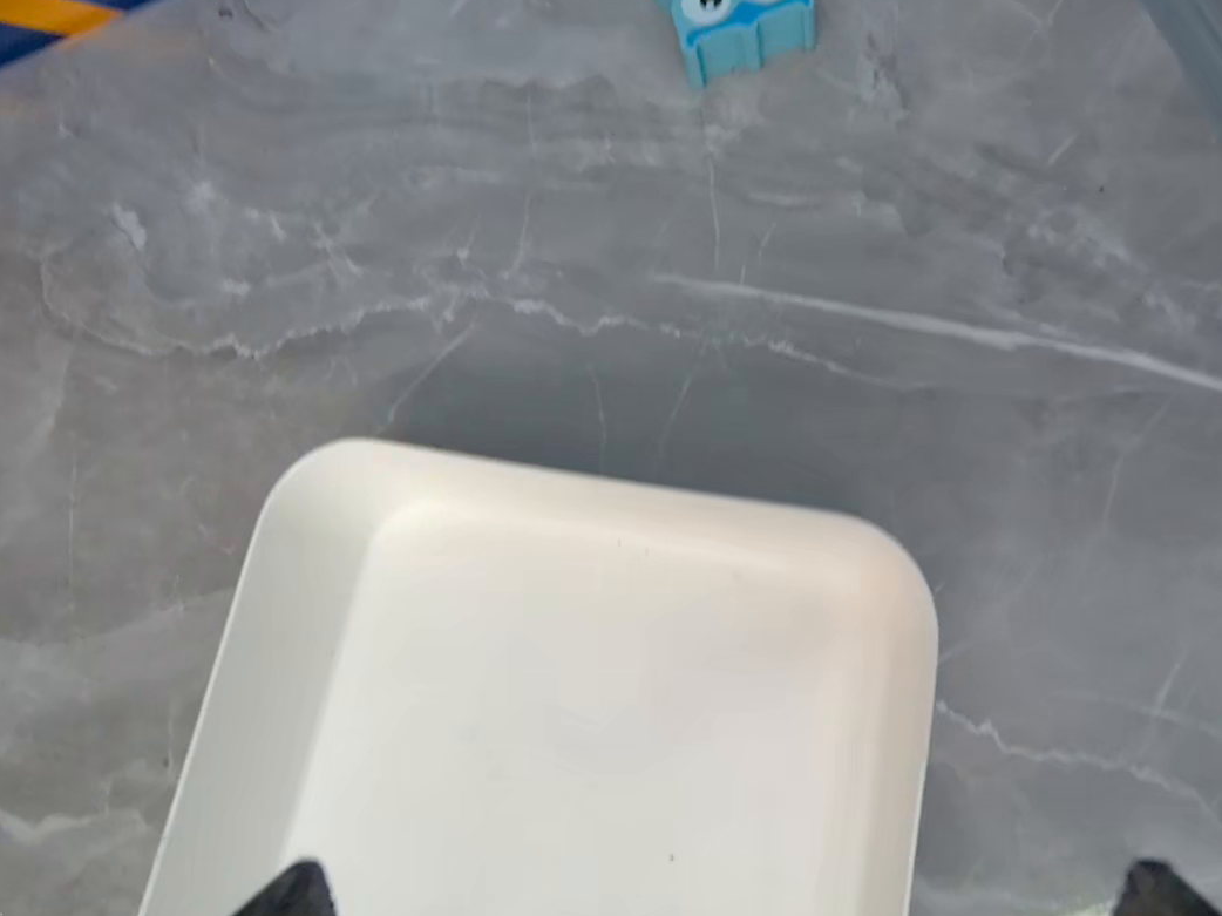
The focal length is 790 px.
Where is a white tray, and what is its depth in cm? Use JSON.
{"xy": [572, 703], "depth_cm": 23.8}
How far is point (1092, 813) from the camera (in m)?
0.211
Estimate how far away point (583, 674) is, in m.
0.239
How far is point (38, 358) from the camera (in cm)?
29.9
